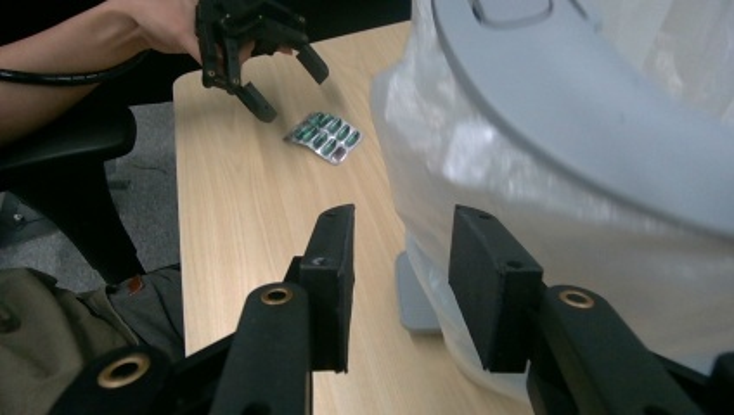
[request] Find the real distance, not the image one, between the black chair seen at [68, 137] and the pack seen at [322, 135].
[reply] Estimated: 0.275m.
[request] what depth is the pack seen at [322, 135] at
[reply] It's roughly 0.426m from the lens.
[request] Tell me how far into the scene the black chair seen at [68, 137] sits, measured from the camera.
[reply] Its depth is about 0.406m.
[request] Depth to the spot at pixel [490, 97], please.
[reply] 0.095m from the camera.
